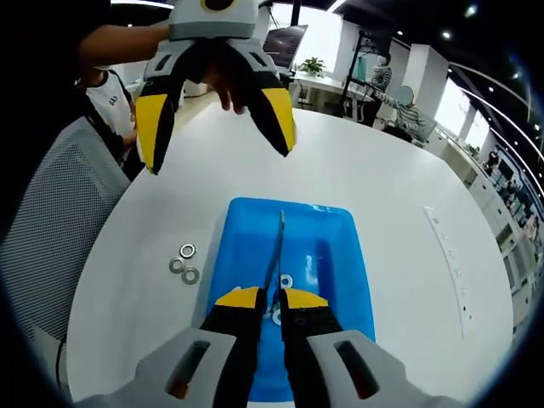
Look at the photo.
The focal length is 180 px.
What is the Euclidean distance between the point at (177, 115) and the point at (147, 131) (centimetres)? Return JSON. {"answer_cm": 316.0}
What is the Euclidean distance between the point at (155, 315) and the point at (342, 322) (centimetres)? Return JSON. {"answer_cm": 17.8}
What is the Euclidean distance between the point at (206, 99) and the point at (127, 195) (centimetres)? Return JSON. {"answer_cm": 375.1}
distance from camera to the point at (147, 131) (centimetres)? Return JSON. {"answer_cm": 7.2}
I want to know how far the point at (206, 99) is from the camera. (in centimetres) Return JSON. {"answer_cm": 303.2}
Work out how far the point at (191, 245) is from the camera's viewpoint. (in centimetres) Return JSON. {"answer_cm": 18.4}
